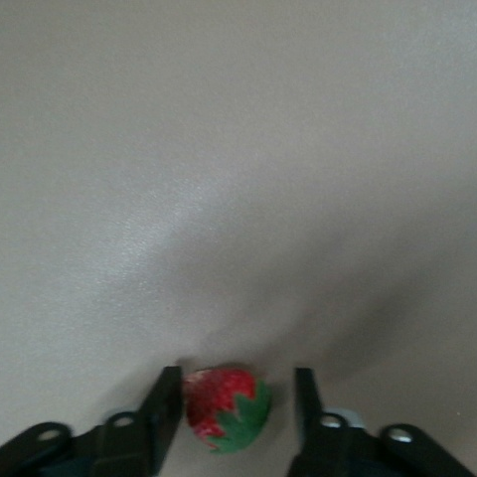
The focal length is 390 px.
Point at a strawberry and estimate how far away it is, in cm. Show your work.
Pixel: (229, 401)
Edges: (226, 369), (226, 452)
Apparent size = 452 − 369 = 83 px
Actual size ≈ 3.0 cm
Distance = focal length × actual size ÷ apparent size = 390 × 3.0 ÷ 83 = 14.1 cm
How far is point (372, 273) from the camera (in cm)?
17.0
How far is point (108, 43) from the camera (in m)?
0.167
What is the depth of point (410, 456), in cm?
9.8
